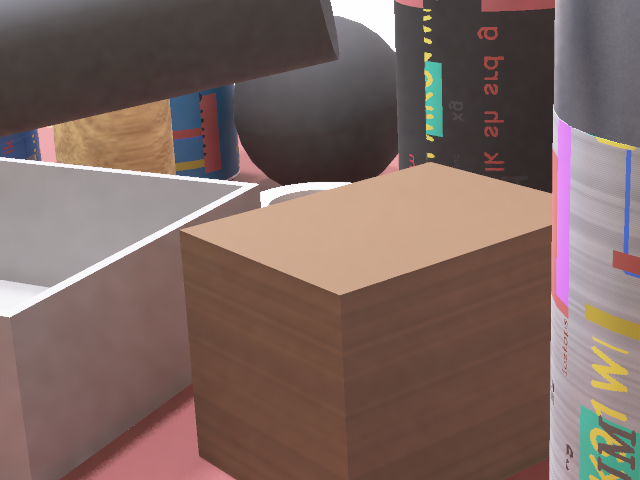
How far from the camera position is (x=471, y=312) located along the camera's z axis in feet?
0.852

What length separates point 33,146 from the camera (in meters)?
0.466

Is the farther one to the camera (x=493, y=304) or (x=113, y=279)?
(x=113, y=279)

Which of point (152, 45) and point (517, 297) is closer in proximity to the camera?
point (152, 45)

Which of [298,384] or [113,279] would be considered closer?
[298,384]

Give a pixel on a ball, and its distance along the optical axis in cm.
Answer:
(324, 114), 44.8 cm

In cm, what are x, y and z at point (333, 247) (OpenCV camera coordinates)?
(0.3, 0.2, 26.2)

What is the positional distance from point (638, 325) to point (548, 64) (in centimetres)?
21.1

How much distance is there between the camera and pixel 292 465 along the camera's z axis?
0.865 feet

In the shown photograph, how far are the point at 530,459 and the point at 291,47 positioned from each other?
0.135 metres

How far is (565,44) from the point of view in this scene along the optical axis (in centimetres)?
16.7

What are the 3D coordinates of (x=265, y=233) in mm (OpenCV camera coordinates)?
(-12, -1, 273)

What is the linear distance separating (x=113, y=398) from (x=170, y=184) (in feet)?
0.263

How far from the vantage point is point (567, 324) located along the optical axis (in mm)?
176

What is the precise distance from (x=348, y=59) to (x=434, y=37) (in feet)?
0.278

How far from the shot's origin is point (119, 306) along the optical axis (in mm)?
301

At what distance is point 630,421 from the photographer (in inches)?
6.61

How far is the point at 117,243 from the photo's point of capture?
37.9cm
